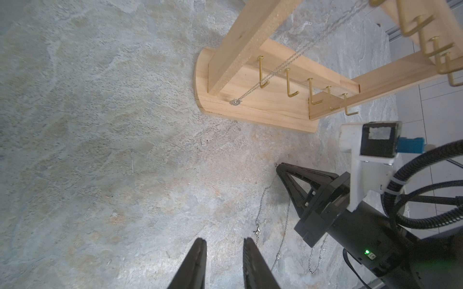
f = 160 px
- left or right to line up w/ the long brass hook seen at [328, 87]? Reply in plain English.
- Compared with the jaws, the long brass hook seen at [328, 87] is off to the right.
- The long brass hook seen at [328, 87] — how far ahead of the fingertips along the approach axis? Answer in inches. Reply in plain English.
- The along-axis distance from the fingertips to the long brass hook seen at [328, 87] works out to 6 inches.
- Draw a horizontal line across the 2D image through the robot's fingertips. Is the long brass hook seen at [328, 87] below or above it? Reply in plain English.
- In the 2D image, the long brass hook seen at [328, 87] is above the robot's fingertips.
